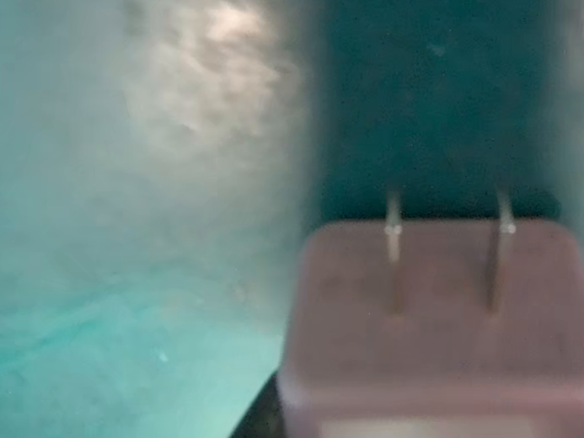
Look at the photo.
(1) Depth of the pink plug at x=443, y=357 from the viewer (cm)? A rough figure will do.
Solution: 7 centimeters
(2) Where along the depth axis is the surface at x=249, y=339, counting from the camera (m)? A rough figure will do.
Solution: 0.11 meters
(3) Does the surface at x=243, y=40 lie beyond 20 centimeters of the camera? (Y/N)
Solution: N
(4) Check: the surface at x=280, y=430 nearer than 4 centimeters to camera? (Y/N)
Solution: N
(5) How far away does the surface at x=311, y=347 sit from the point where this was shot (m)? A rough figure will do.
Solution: 0.08 meters
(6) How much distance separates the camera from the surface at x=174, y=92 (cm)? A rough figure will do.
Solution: 8 centimeters
